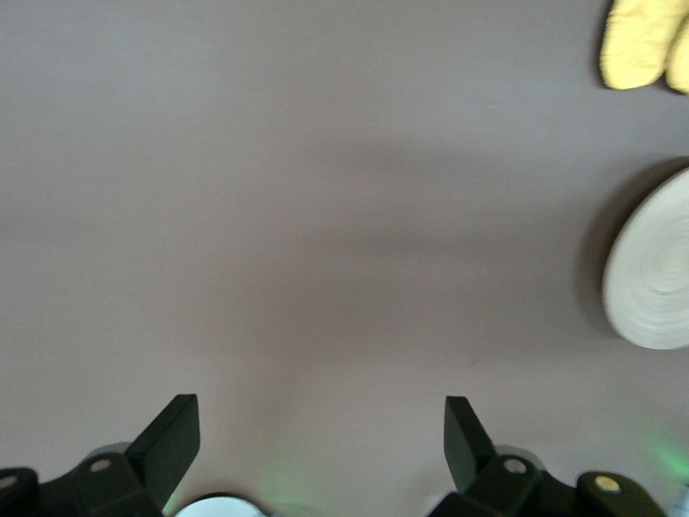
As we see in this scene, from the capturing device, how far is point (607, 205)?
1.963 ft

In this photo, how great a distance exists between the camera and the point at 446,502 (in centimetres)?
8.5

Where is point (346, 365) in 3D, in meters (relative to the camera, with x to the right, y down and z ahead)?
(-0.003, 0.150, 0.613)

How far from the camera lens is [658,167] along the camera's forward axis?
1.940 feet

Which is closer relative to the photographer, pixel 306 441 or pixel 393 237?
pixel 393 237

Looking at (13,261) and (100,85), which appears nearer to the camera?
(100,85)

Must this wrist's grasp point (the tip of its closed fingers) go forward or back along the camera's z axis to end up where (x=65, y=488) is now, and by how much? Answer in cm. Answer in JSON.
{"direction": "back", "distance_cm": 6.2}

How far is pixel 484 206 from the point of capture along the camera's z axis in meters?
0.563

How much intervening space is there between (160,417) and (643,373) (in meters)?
0.851

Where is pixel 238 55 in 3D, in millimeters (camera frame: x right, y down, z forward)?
(-117, -223, 445)

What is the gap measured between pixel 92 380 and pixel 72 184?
0.260 m

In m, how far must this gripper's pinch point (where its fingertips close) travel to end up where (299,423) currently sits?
0.509

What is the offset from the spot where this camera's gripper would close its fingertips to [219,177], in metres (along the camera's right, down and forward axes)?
(-0.140, -0.163, 0.322)

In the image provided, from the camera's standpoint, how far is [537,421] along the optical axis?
0.727 metres

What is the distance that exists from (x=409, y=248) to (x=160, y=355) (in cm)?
36.3

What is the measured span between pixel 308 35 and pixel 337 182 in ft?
0.539

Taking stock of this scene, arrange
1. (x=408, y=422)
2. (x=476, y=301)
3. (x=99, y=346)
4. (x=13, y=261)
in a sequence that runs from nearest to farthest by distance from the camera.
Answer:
(x=13, y=261)
(x=99, y=346)
(x=476, y=301)
(x=408, y=422)

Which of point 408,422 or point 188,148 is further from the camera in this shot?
point 408,422

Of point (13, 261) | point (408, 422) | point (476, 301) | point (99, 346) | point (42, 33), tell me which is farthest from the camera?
point (408, 422)

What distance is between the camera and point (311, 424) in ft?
2.100

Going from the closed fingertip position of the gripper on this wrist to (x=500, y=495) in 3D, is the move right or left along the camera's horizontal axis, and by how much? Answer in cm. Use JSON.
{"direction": "right", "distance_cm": 4.5}

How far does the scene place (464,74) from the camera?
49.7 cm

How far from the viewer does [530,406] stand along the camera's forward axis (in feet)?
2.334

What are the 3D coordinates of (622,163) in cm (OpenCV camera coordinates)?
(38.4, -14.0, 57.8)

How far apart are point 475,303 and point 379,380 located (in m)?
0.185

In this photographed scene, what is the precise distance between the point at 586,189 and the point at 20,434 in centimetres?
84.4

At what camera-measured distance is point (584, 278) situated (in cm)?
63.7
